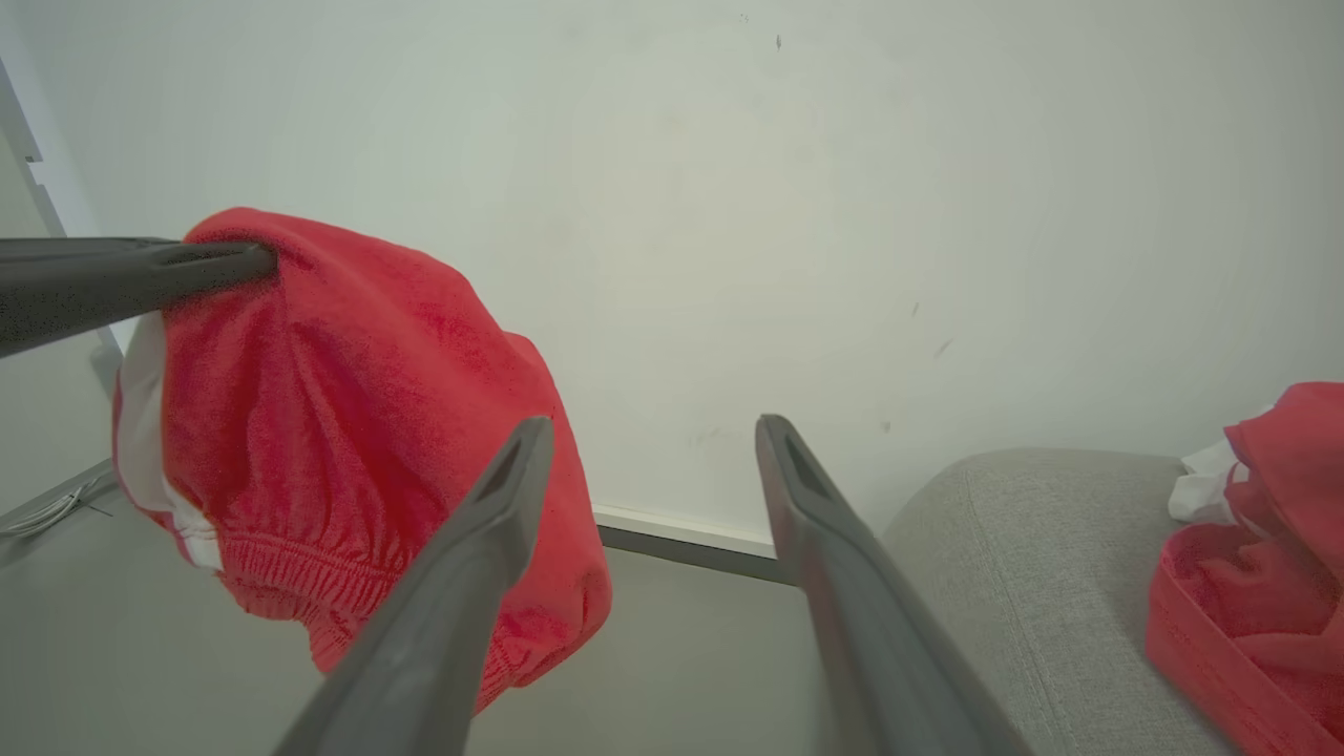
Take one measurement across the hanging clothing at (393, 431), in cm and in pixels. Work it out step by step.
Real size ≈ 15.0 cm
Edge pixels: (241, 607), (492, 317)
Size in the image = √((492 - 241)² + (607 - 317)²) = 384 px
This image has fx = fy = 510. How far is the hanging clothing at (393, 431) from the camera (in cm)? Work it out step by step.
Depth = focal length · real size / size in the image = 510 · 15.0 / 384 = 19.9 cm
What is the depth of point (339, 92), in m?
0.502
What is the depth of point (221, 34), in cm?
50.2
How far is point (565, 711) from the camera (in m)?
0.530
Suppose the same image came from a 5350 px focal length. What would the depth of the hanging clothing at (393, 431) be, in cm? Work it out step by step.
Depth = focal length · real size / size in the image = 5350 · 15.0 / 384 = 209.0 cm
